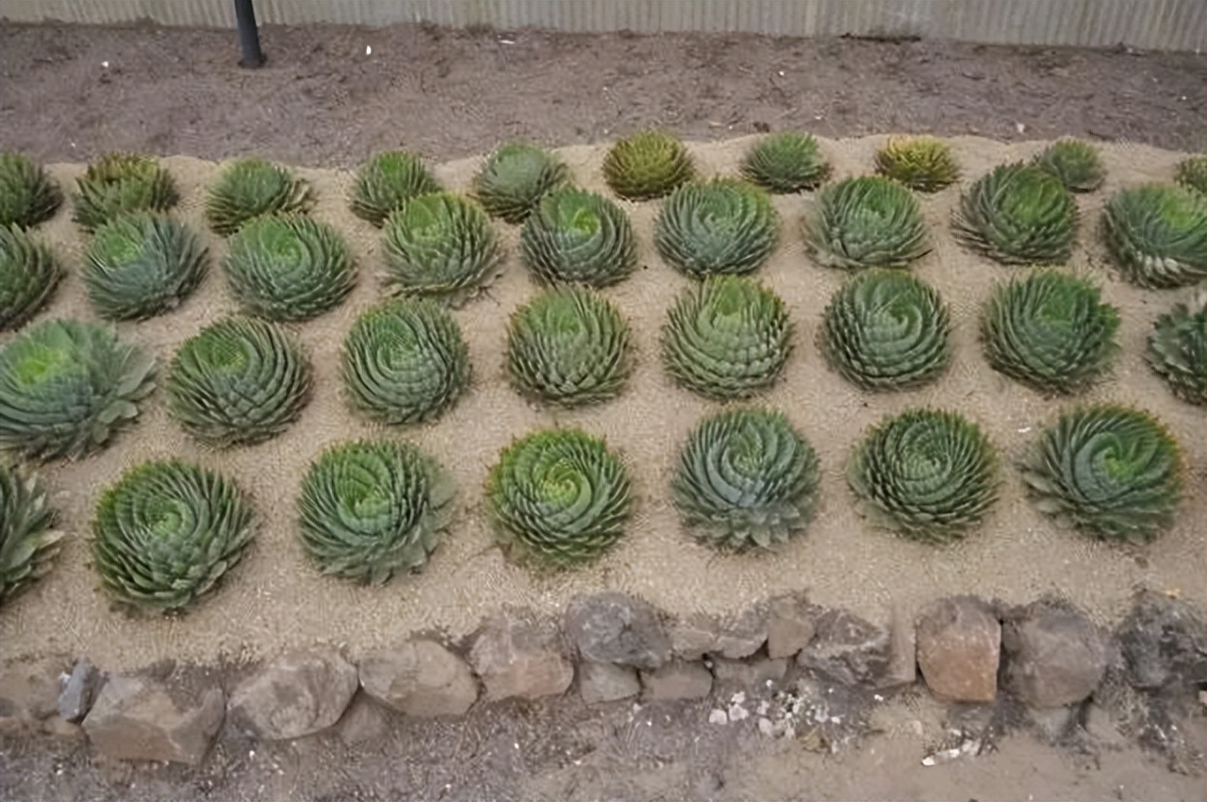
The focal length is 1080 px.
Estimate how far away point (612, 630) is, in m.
2.955
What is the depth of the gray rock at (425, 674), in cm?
294.1
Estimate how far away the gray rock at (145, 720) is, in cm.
289.5
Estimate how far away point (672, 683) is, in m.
3.070
